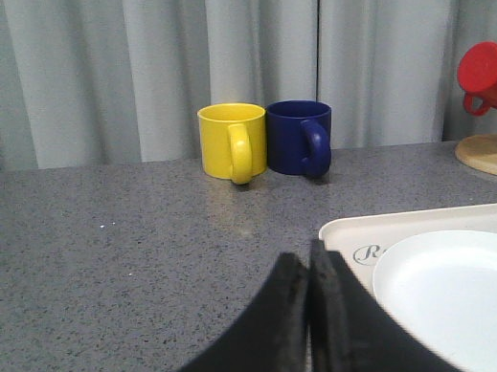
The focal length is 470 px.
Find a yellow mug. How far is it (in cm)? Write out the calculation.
Position in the image: (233, 127)
Opposite edges: (201, 145), (265, 142)
Apparent size = √((265 - 201)² + (145 - 142)²) = 64 px
Actual size ≈ 8.3 cm
Distance = focal length × actual size / apparent size = 470 × 8.3 / 64 = 61.0 cm
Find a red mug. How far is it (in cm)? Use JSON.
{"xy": [496, 75], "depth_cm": 55.3}
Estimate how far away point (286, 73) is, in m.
0.66
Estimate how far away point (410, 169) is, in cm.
64.3
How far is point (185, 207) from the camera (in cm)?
54.7
